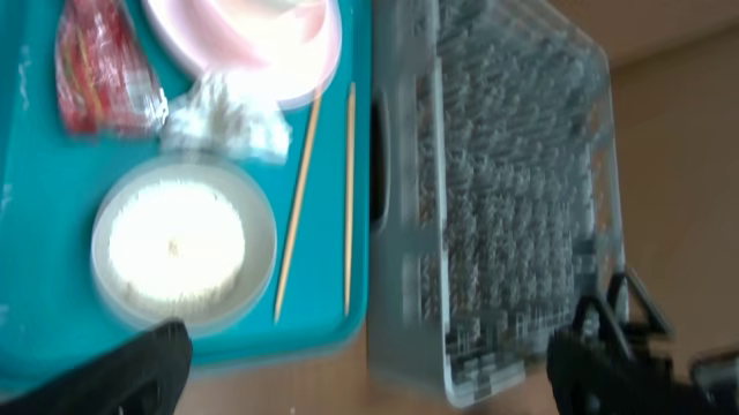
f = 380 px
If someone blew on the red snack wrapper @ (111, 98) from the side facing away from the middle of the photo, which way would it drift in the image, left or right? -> Right.
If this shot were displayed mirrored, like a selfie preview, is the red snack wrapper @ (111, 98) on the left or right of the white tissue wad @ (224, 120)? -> Right.
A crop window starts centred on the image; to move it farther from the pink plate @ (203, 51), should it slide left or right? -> Right.
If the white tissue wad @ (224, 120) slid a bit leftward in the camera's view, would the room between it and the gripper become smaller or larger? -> Larger.
